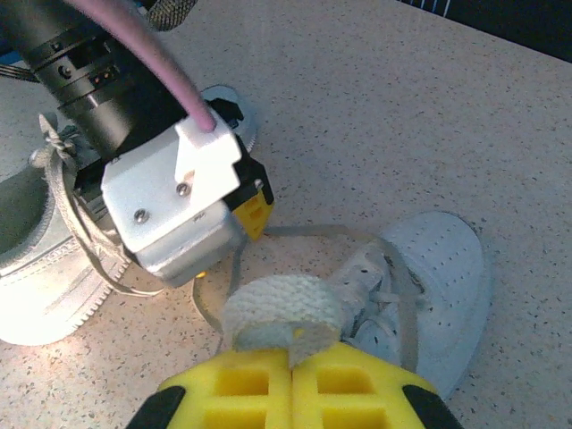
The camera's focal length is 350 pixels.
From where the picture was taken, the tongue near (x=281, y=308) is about 6.7 cm away.
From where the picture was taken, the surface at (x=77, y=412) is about 23.2 cm away.
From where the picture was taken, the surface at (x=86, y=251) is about 23.1 cm away.
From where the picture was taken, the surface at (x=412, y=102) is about 37.7 cm away.
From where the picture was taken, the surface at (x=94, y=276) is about 25.6 cm away.
